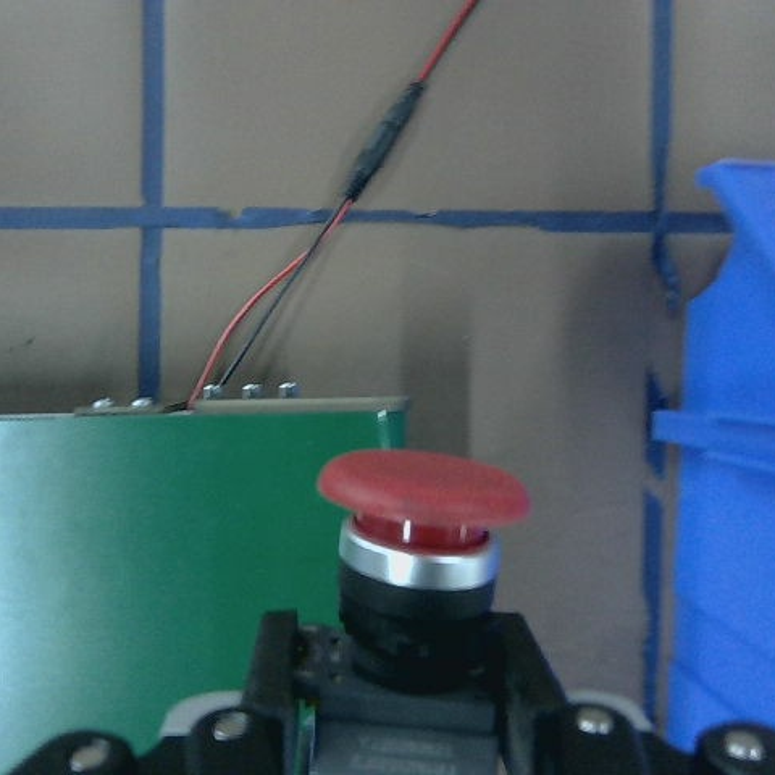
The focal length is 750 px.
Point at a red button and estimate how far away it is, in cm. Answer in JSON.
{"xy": [425, 494], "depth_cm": 14.4}
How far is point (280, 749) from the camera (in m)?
0.115
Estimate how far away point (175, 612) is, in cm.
31.5
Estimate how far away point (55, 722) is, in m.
0.311
